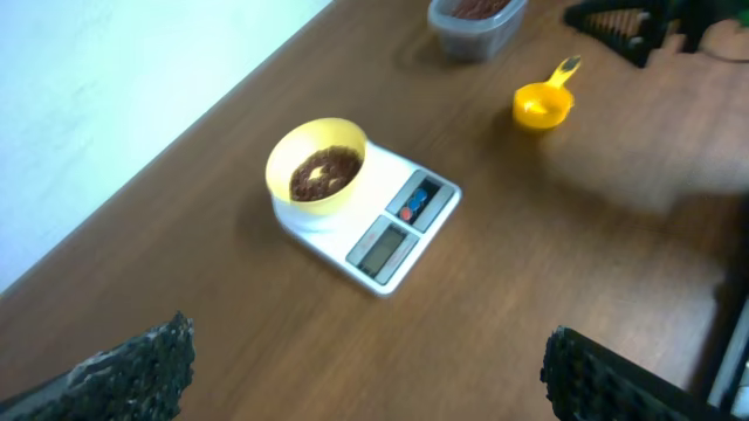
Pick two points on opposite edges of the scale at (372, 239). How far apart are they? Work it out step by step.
True size: about 15.5 cm
Edge pixels: (325, 258), (396, 155)
Size in the image = sqrt((396 - 325)^2 + (258 - 155)^2) = 125 px
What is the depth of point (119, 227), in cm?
56.3
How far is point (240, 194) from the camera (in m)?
0.542
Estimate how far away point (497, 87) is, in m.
0.537
